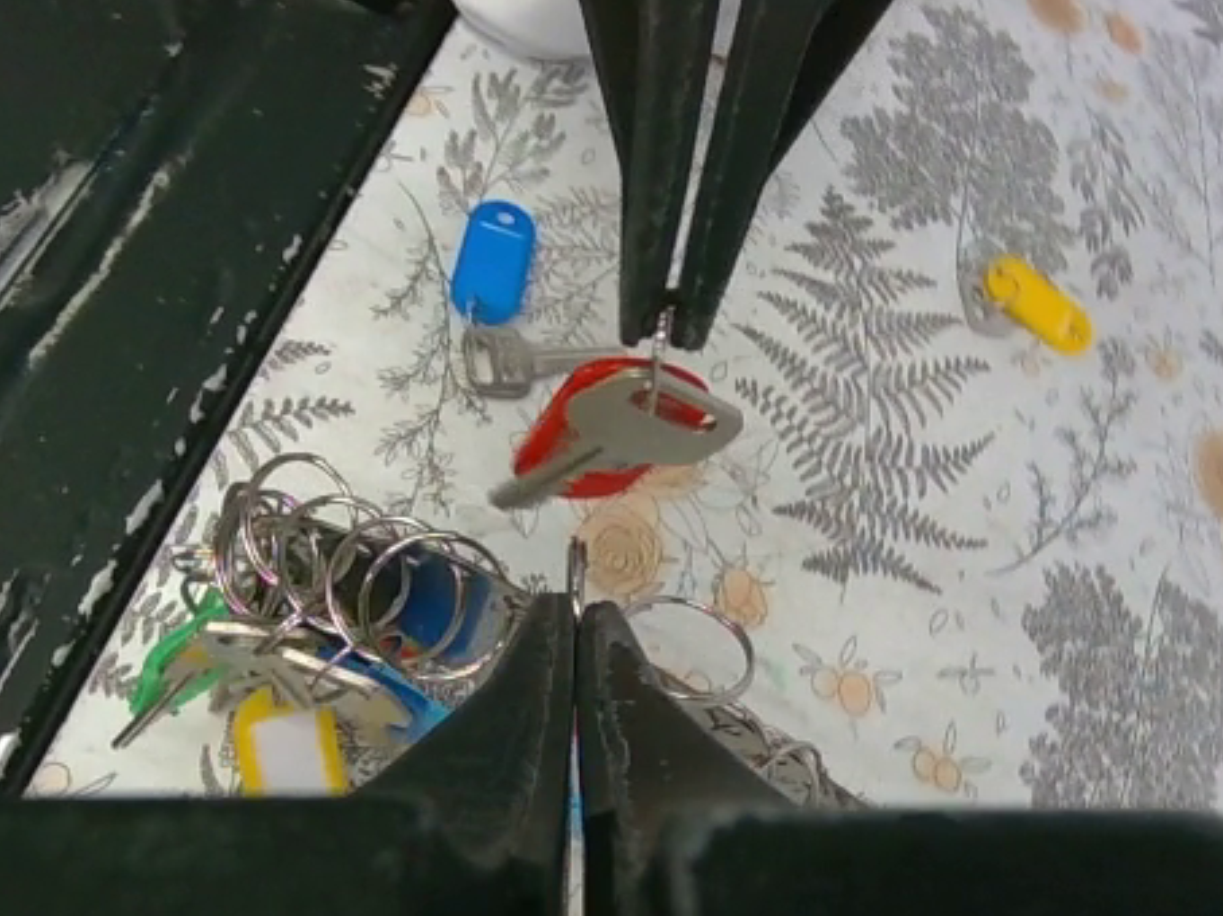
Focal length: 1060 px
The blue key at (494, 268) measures 0.02 m across.
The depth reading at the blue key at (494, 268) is 0.33 m.
